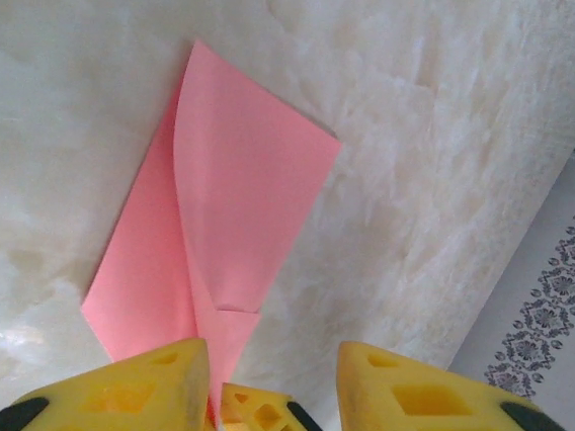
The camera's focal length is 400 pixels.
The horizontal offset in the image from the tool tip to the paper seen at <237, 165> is 1.5 cm to the left.
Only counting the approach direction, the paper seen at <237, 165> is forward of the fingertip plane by 8.6 cm.
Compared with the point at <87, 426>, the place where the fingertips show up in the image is higher.
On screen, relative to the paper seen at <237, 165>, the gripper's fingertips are lower.
